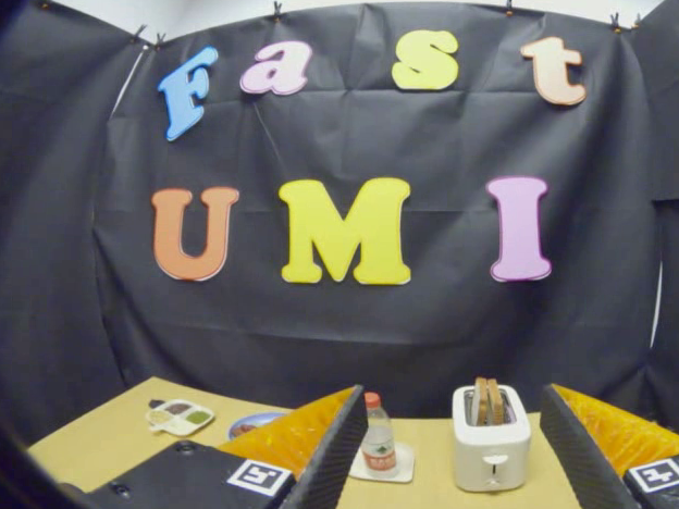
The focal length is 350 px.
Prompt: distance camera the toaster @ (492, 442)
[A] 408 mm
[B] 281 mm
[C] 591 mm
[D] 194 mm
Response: [A]

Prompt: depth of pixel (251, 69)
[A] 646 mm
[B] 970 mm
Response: [B]

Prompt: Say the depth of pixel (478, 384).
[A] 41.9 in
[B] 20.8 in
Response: [B]

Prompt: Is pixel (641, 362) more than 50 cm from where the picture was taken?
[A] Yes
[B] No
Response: [A]

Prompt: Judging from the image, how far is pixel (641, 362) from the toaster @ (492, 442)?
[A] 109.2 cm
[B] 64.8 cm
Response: [B]

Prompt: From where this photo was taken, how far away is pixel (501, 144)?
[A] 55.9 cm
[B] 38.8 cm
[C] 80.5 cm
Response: [C]

